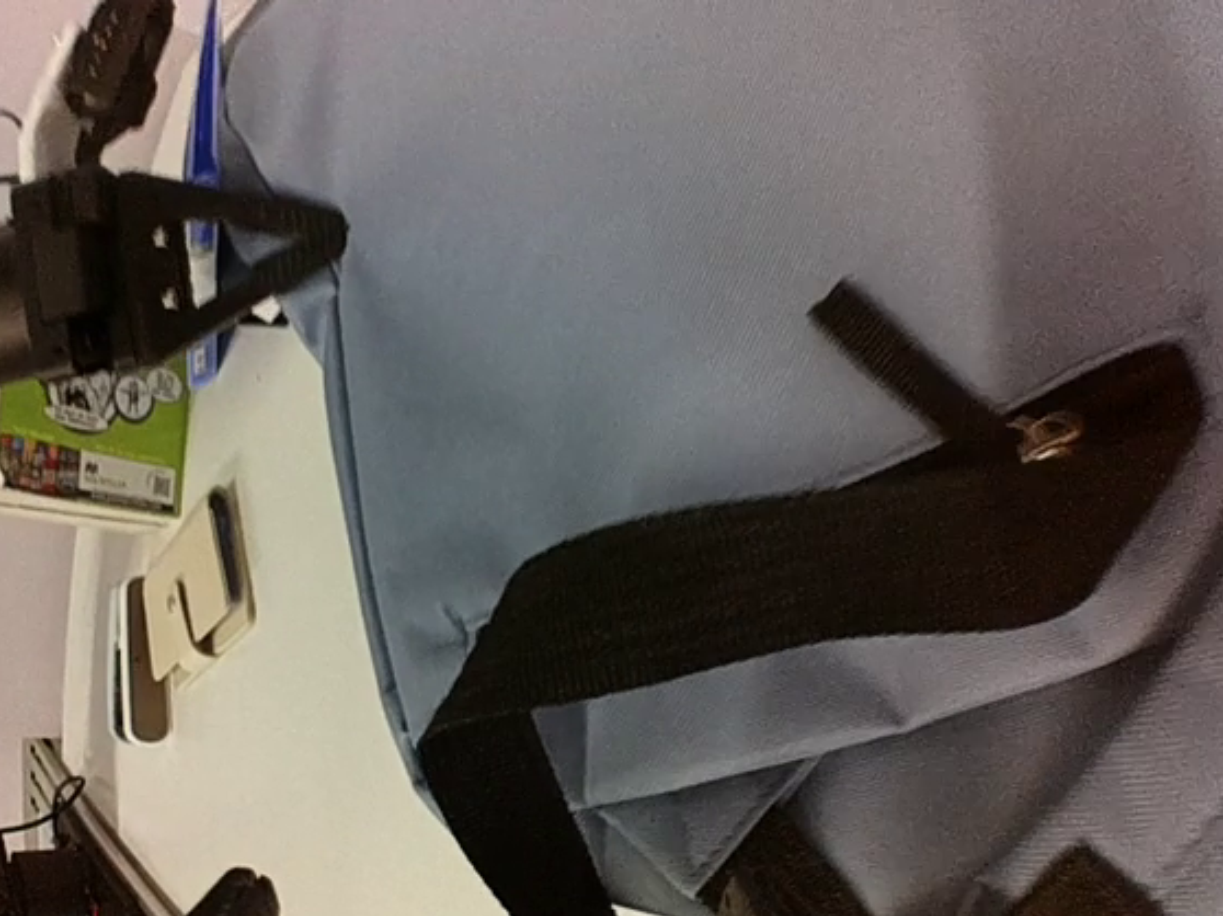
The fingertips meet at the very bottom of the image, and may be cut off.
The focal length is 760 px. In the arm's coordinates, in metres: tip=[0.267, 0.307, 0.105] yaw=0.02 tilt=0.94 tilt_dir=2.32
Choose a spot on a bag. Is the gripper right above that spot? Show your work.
Bag: pixel (768, 345)
Where the gripper would land: (756, 816)
Error right in the picture: about 0.010 m
Error up in the picture: about 0.099 m
Picture right, in the arm's axes = (cos(yaw), sin(yaw)) = (cos(0.02), sin(0.02)) = (1.000, 0.020)
Picture up, in the arm's axes = (-sin(yaw), cos(yaw)) = (-0.020, 1.000)
Move = error right * picture right + error up * picture up = 0.010 * (1.000, 0.020) + 0.099 * (-0.020, 1.000) = (0.008, 0.099) m
Goal = tip + move = (0.267, 0.307) + (0.008, 0.099) = (0.275, 0.406) m
Distance to move = sqrt(0.008^2 + 0.099^2) = 0.099 m
Lined up (within 0.02 m)? 0.099 >= 0.02, so no
